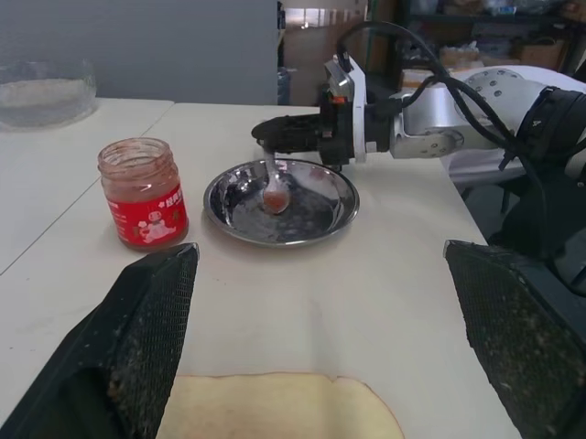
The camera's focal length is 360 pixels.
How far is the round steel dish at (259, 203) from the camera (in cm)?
32.0
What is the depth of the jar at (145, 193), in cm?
25.8
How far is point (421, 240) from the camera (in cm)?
31.8
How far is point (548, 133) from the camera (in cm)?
27.4
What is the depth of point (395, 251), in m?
0.307
